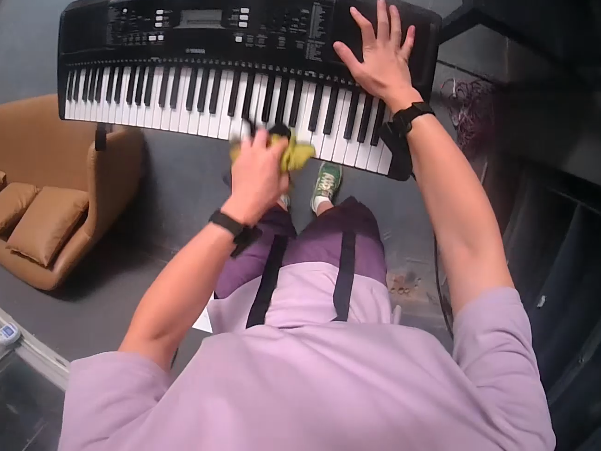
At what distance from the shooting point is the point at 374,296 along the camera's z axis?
51.4 cm

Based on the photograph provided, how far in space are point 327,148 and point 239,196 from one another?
20.4 cm

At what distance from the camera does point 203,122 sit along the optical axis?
528 mm

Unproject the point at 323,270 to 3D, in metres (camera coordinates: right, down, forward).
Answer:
(0.045, 0.086, 0.539)

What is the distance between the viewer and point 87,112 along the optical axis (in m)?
0.534

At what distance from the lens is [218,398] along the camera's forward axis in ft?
0.731

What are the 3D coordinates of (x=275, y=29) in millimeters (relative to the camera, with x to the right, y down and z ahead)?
(-36, -352, 425)

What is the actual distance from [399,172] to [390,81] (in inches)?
7.56

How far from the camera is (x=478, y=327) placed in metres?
0.221

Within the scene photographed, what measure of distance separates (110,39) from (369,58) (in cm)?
57.2

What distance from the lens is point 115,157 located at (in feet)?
3.895

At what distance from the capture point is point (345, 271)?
0.546 meters

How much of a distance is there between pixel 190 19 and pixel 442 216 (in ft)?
1.832

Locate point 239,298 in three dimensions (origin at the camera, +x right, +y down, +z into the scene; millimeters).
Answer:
(-116, 143, 532)

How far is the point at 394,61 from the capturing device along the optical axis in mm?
394

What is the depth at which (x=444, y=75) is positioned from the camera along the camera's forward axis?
1.261 m

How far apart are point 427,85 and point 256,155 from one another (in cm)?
33.6

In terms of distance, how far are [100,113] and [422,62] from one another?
0.726 m
